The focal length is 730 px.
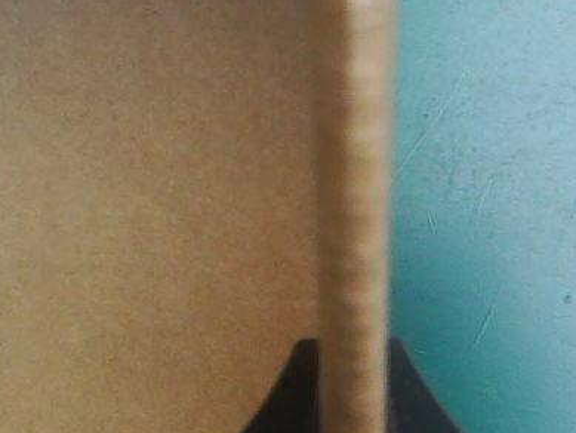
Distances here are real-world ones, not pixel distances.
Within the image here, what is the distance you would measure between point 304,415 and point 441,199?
28.8cm

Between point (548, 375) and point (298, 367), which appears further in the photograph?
point (548, 375)

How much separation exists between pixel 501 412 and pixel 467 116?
0.484 feet

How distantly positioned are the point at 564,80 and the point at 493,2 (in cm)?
5.8

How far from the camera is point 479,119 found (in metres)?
0.37

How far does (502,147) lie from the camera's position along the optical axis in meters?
0.36

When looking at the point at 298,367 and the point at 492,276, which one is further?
the point at 492,276

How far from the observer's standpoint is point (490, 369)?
0.35 metres

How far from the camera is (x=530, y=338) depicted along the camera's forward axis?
34.3cm

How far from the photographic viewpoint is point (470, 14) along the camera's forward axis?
38.2 cm

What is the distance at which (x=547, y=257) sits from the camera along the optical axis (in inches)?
13.67

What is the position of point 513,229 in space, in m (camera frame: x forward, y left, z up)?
(0.355, -0.111, -0.006)

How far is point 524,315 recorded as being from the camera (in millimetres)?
346

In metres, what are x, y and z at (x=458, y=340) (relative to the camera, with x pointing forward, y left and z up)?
(0.353, -0.083, -0.060)

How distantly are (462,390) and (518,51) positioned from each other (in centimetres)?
17.4

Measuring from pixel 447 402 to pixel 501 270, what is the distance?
0.07 metres

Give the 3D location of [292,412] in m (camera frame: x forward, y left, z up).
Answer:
(0.094, -0.001, -0.025)

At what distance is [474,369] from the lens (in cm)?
34.8

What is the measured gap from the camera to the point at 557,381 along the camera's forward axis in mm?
336
